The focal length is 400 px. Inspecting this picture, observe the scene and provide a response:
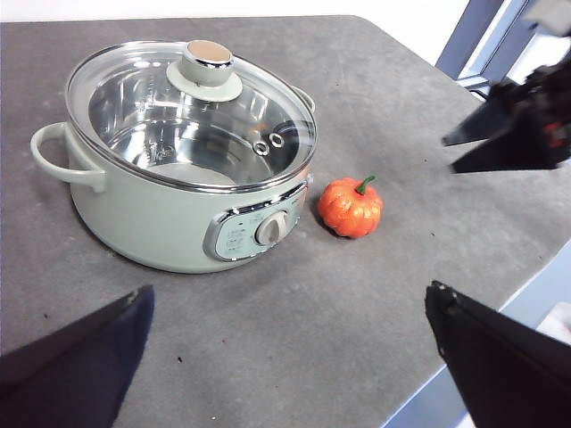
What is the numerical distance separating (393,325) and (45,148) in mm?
471

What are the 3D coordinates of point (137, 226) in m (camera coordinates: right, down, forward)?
(-0.138, 0.010, 0.365)

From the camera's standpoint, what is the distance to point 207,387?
36.2 centimetres

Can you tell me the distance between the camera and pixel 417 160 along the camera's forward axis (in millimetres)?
717

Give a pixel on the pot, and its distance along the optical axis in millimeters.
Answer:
[160, 222], 355 millimeters

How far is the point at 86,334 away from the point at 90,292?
338 mm

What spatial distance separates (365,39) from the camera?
1.04m

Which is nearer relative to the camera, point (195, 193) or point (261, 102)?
point (195, 193)

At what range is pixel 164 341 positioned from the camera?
0.38 meters

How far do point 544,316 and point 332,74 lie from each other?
0.59 meters

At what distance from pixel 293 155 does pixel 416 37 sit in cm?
132.1

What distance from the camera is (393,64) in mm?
982

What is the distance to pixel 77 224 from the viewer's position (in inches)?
17.43

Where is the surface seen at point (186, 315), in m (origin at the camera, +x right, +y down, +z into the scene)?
(-0.106, 0.101, 0.406)

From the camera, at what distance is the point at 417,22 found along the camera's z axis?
1439 mm

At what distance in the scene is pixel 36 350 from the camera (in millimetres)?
88

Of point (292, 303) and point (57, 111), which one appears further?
point (57, 111)

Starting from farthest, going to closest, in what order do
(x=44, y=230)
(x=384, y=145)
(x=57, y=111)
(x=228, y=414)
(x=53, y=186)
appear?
(x=384, y=145), (x=57, y=111), (x=53, y=186), (x=44, y=230), (x=228, y=414)
